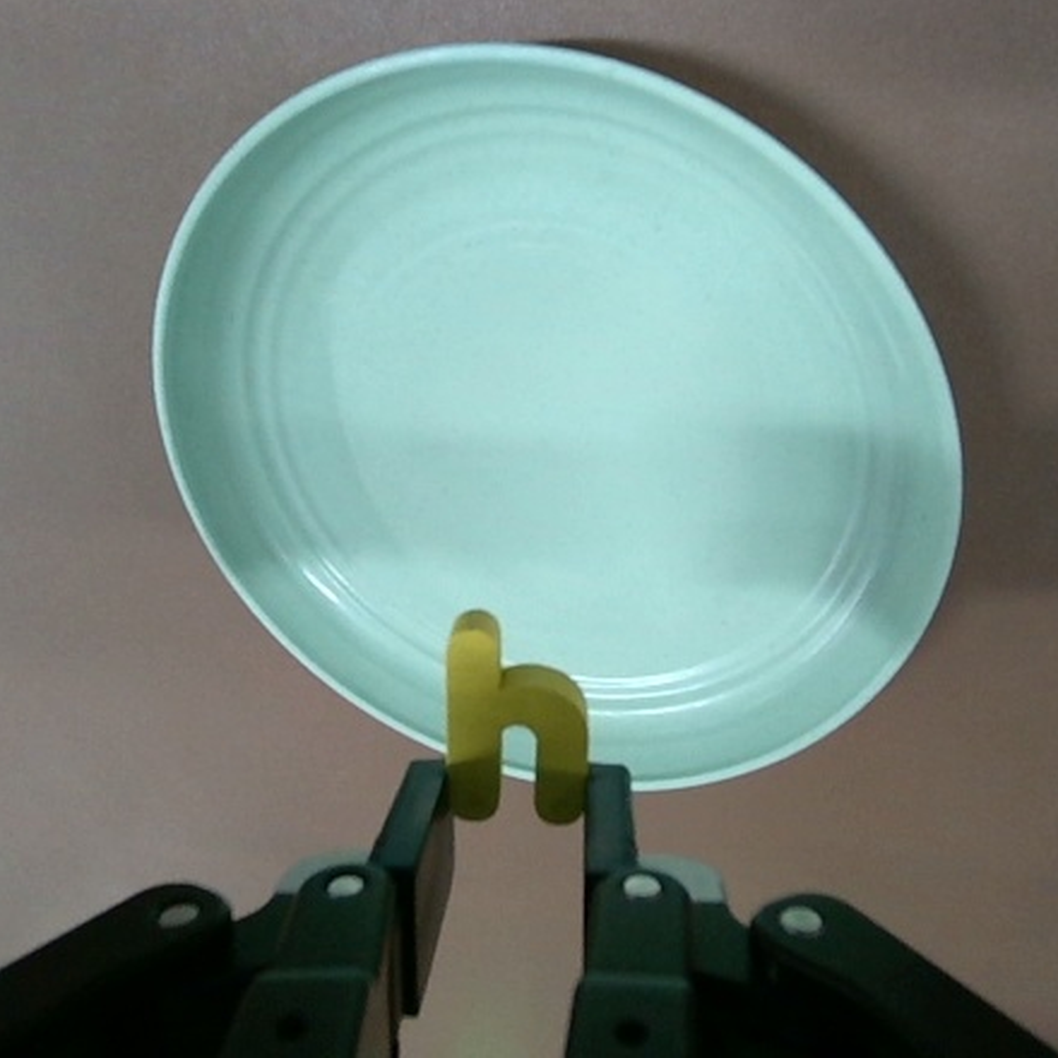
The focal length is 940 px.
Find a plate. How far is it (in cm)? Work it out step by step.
Location: (527, 342)
Edges: (155, 329), (959, 488)
Apparent size = √((959 - 155)² + (488 - 329)²) = 820 px
Actual size ≈ 19.2 cm
Distance from the camera = focal length × actual size / apparent size = 940 × 19.2 / 820 = 22.0 cm
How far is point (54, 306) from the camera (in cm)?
27.1
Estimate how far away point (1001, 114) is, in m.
0.182
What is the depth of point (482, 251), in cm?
22.3
